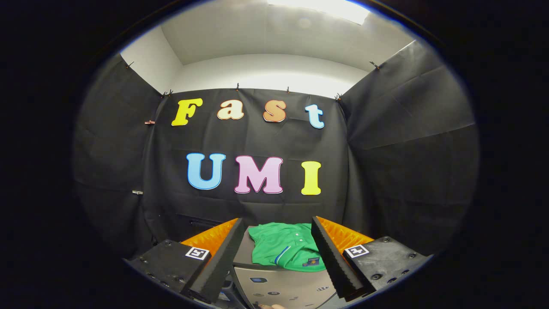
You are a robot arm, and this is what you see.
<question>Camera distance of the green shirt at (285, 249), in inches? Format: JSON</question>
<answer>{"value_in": 13.6}</answer>
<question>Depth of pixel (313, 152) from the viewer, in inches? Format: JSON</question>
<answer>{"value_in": 45.1}</answer>
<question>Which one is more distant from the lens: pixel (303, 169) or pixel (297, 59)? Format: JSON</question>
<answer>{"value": "pixel (297, 59)"}</answer>
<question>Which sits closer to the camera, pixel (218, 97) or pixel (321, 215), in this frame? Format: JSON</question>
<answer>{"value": "pixel (321, 215)"}</answer>
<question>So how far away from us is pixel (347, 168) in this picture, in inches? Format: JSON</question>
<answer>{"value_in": 43.2}</answer>
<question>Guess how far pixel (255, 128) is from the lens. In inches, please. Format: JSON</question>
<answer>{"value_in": 44.7}</answer>
